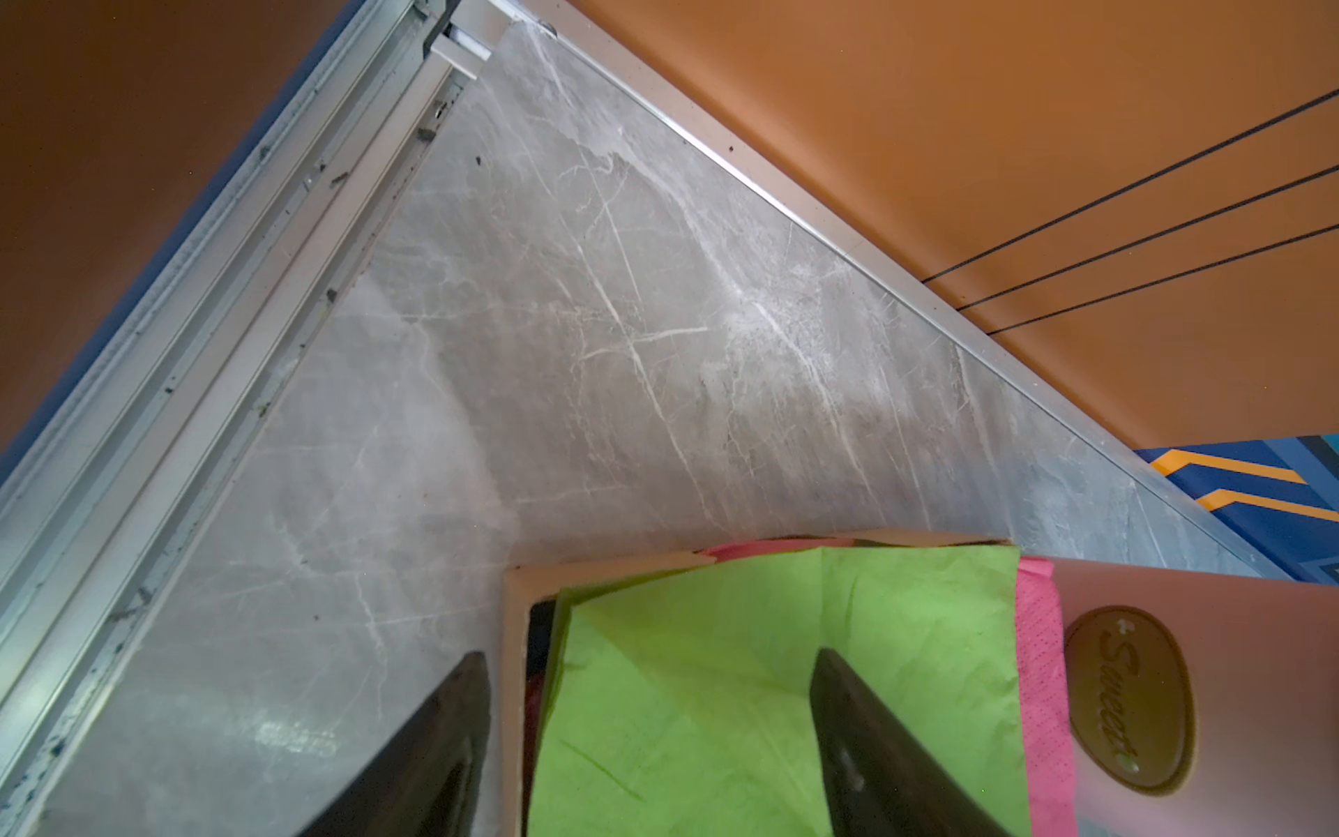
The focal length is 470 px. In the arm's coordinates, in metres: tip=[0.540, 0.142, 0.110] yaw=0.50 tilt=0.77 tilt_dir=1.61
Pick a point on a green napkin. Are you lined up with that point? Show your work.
Green napkin: at (648, 759)
Spot straight below the gripper: (604, 646)
Offset right in the picture ~ 0.017 m
Offset up in the picture ~ -0.031 m
Picture right, in the arm's axes = (cos(yaw), sin(yaw)) = (cos(0.50), sin(0.50)) = (0.878, 0.479)
Picture up, in the arm's axes = (-sin(yaw), cos(yaw)) = (-0.479, 0.878)
Move = offset right * picture right + offset up * picture up = 0.017 * (0.878, 0.479) + (-0.031) * (-0.479, 0.878) = (0.030, -0.019) m
Target = tip + move = (0.540, 0.142) + (0.030, -0.019) = (0.570, 0.123) m
Length of the move = sqrt(0.030**2 + (-0.019)**2) = 0.036 m
Lined up (within 0.02 m)? 0.036 >= 0.02, so no
